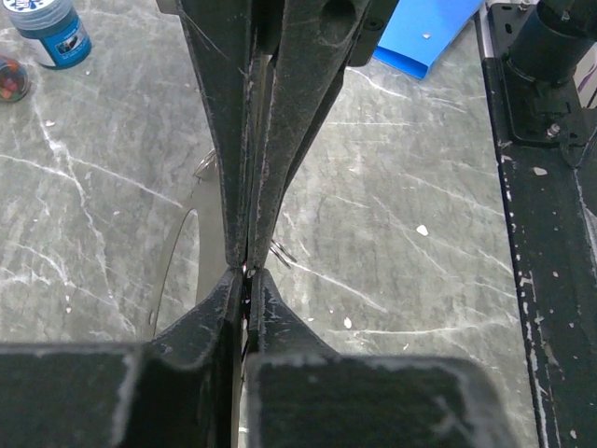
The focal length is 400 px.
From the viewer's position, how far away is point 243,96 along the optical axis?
3.84 inches

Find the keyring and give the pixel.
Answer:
[168,266]

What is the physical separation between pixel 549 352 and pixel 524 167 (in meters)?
0.17

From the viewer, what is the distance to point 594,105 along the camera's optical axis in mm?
420

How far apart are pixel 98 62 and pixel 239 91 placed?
17.15 inches

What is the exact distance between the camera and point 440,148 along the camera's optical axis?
399mm

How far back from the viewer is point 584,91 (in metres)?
0.43

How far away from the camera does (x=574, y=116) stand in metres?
0.41

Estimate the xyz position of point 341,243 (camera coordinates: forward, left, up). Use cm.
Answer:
(35.1, -3.7, -1.7)

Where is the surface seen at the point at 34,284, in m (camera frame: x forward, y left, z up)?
(0.324, 0.224, -0.051)

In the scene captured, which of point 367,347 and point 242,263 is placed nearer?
point 242,263

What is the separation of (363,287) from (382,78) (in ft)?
0.77

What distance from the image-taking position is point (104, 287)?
1.068 ft

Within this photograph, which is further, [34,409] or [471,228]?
[471,228]

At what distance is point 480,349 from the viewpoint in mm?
315

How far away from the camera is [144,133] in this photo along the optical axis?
0.40 m

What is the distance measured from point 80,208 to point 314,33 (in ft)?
1.12

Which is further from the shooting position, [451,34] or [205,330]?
[451,34]
